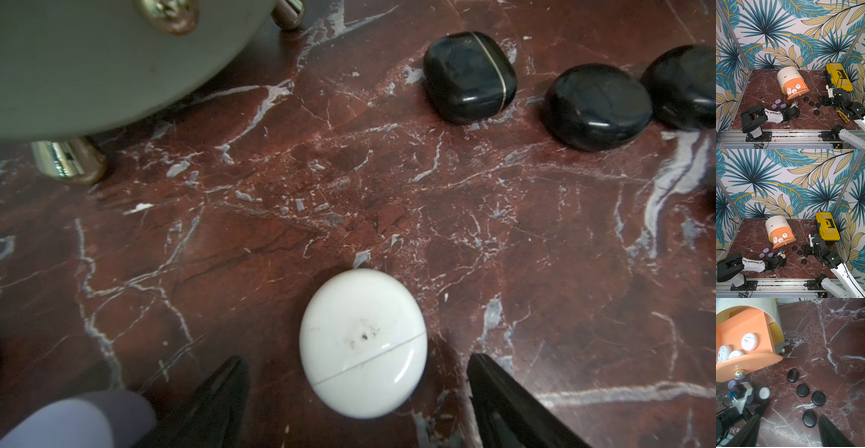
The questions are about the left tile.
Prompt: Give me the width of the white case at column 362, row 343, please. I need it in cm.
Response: Maybe 4.8 cm.

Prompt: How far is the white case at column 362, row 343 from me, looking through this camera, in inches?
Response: Roughly 3.6 in from the viewpoint.

